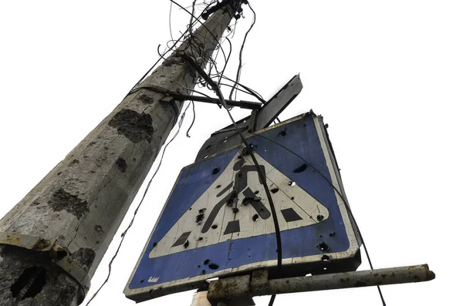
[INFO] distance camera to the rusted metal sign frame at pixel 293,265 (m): 1.32
